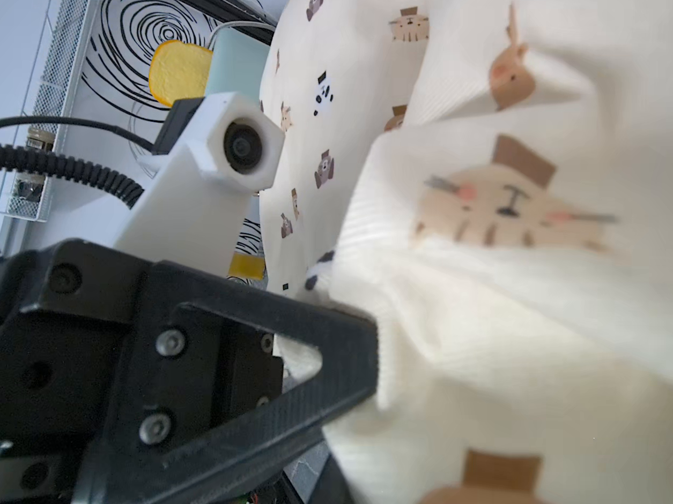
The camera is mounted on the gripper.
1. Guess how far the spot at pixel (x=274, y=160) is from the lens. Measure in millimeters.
~169 millimeters
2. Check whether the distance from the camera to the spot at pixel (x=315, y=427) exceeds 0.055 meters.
yep
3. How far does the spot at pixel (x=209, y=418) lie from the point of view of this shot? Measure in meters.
~0.118 meters
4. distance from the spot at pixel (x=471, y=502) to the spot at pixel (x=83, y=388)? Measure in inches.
~4.2 inches
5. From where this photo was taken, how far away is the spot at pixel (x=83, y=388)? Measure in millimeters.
~113 millimeters
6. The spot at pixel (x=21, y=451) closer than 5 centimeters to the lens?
nope
